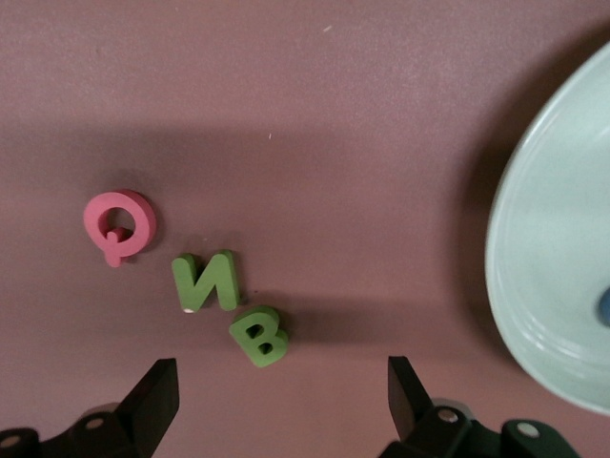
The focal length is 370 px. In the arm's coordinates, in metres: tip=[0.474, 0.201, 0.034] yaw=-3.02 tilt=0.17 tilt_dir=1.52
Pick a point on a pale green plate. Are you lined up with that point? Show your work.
Pale green plate: at (547, 257)
Where the gripper would land: (288, 319)
Error right in the image ~ 0.131 m
Error up in the image ~ 0.038 m
Image right, in the arm's axes = (cos(yaw), sin(yaw)) = (cos(-3.02), sin(-3.02)) = (-0.993, -0.121)
Image up, in the arm's axes = (-sin(yaw), cos(yaw)) = (0.121, -0.993)
Move = error right * image right + error up * image up = 0.131 * (-0.993, -0.121) + 0.038 * (0.121, -0.993) = (-0.125, -0.054) m
Goal = tip + move = (0.474, 0.201) + (-0.125, -0.054) = (0.349, 0.147) m
Distance to move = sqrt((-0.125)**2 + (-0.054)**2) = 0.136 m
Lined up (within 0.02 m)? 0.136 >= 0.02, so no
